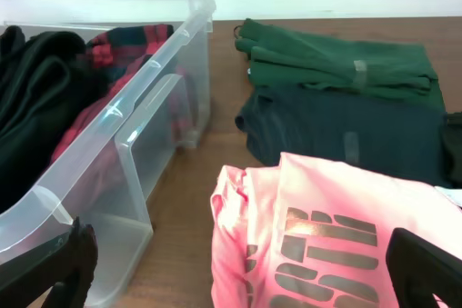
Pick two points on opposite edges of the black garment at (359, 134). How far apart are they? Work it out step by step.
Physical size ≈ 20.6 cm
Edge pixels: (235, 120), (440, 144)
Size in pixels = √((440 - 235)² + (144 - 120)²) = 206 px
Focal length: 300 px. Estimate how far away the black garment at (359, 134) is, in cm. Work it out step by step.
Distance = focal length · physical size / size in pixels = 300 · 20.6 / 206 = 30.0 cm
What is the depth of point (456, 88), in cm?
37.9
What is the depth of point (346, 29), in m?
0.524
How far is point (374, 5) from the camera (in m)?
0.552
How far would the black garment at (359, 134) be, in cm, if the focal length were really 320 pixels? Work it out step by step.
Distance = focal length · physical size / size in pixels = 320 · 20.6 / 206 = 32.0 cm
